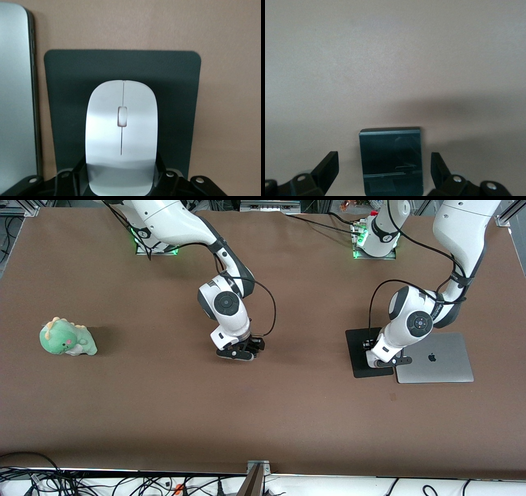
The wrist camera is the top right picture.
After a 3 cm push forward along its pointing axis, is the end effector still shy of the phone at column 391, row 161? No.
